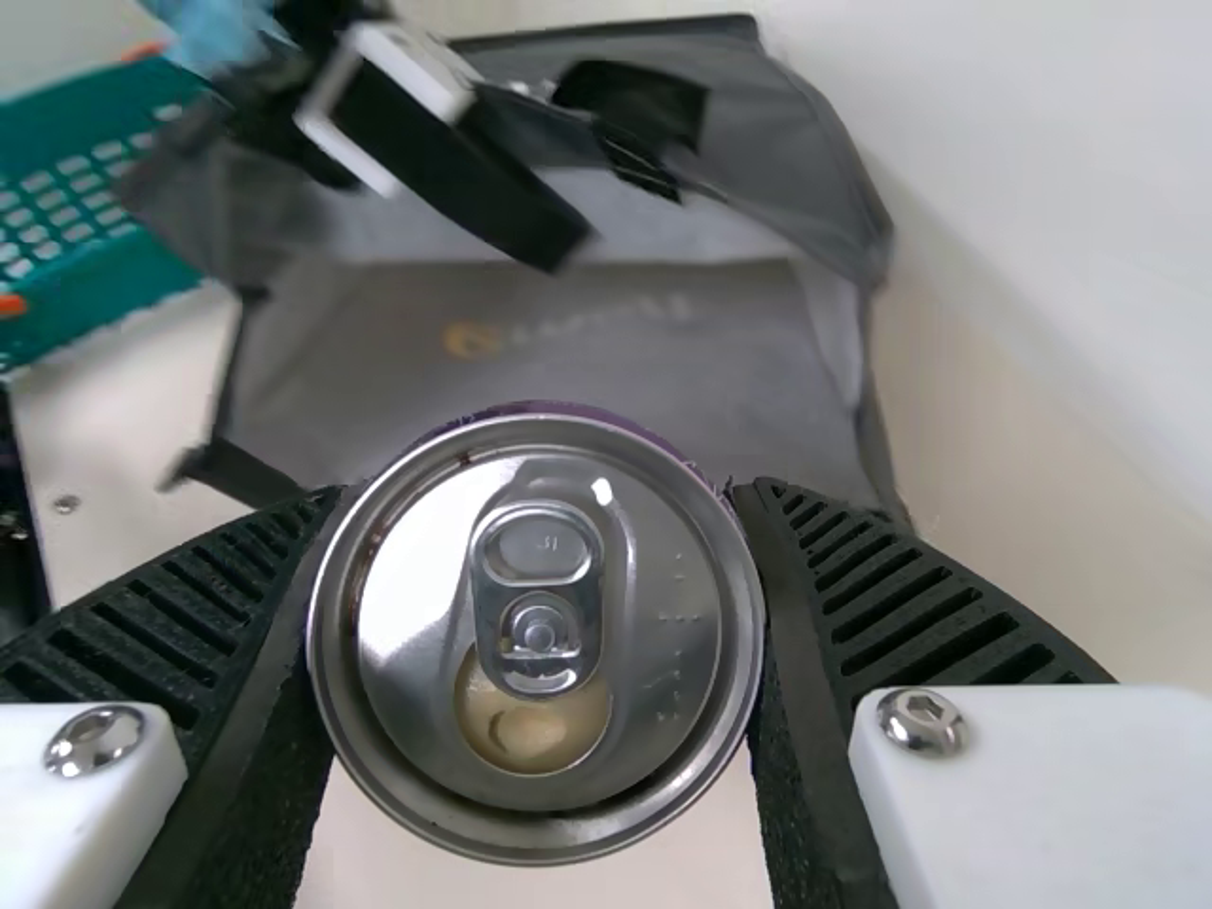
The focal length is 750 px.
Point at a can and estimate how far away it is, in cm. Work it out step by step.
Pixel: (536, 623)
Edge pixels: (459, 421), (613, 850)
Apparent size = √((613 − 459)² + (850 − 421)²) = 456 px
True size ≈ 5.4 cm
Distance = focal length × true size / apparent size = 750 × 5.4 / 456 = 8.9 cm
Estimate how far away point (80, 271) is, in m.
0.518
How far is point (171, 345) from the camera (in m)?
0.552
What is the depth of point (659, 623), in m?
0.089
